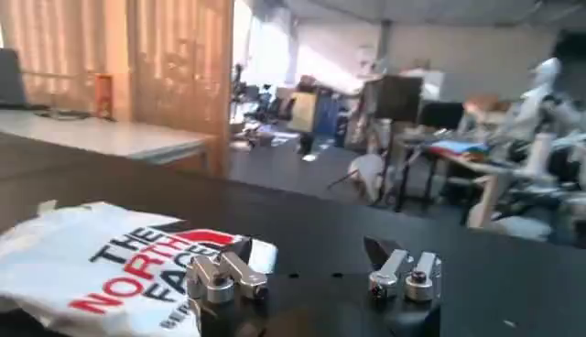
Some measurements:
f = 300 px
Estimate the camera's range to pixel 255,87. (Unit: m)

approximately 6.5 m

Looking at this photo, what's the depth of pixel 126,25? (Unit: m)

approximately 1.5 m

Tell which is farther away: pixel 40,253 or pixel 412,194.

pixel 412,194

